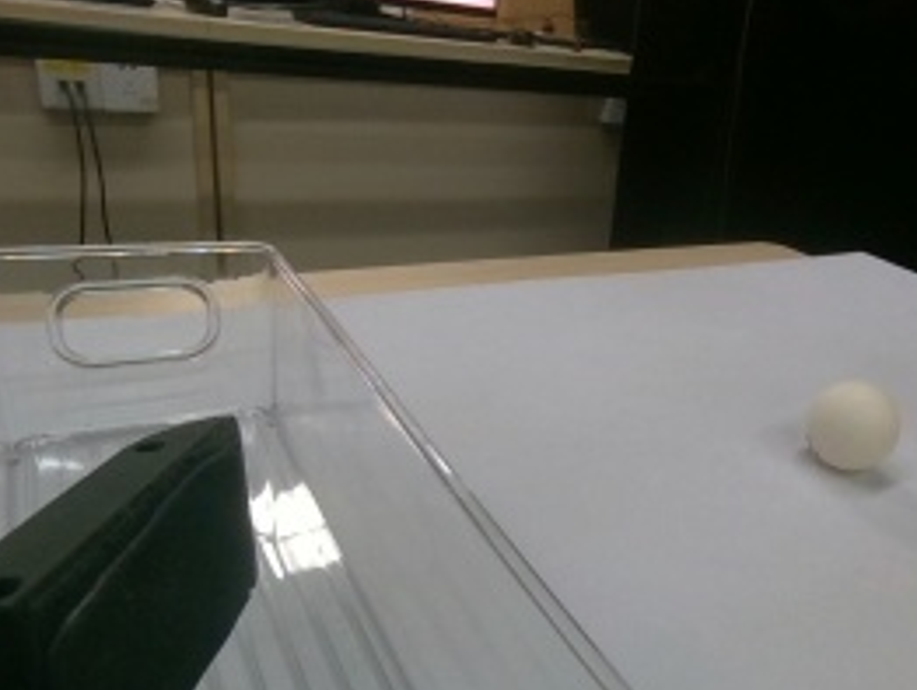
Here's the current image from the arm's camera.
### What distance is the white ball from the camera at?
32.0 cm

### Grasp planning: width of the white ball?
3.9 cm

